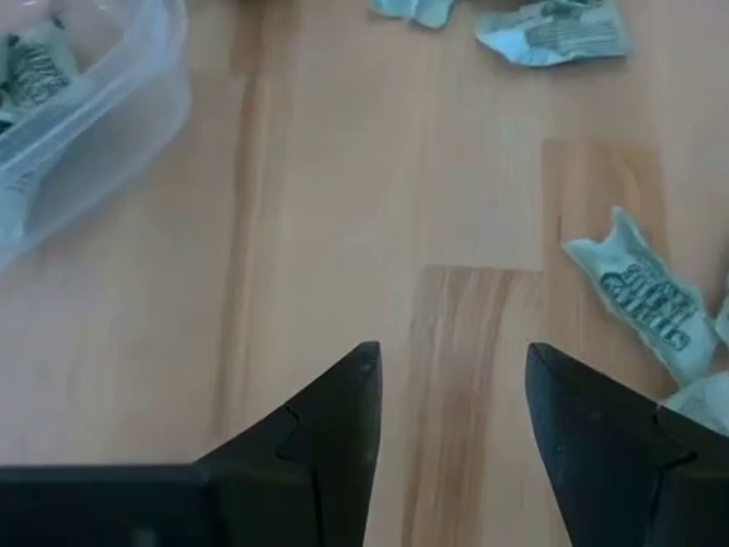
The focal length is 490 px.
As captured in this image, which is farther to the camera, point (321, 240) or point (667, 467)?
point (321, 240)

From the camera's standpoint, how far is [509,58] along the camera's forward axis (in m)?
0.169

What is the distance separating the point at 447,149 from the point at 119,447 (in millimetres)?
135

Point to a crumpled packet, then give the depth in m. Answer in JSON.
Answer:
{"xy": [643, 289], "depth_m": 0.145}

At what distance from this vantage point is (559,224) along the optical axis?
158mm

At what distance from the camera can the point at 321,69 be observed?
0.174 m

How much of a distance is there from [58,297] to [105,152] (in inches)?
1.88

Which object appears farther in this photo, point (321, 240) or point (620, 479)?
point (321, 240)

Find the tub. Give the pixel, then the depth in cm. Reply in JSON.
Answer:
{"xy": [28, 123], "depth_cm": 11.9}

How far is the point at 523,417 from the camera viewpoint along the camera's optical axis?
0.144 m

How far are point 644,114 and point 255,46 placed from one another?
5.52 inches

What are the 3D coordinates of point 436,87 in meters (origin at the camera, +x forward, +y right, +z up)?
(0.172, 0.026, 0.065)

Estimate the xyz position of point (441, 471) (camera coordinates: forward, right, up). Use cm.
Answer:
(14.1, 2.2, -5.8)

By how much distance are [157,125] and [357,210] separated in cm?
7.2

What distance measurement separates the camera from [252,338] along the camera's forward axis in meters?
0.152

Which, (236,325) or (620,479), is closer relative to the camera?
(620,479)

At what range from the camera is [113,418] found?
0.484ft

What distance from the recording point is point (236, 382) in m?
0.149

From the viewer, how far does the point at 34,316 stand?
15.6 cm
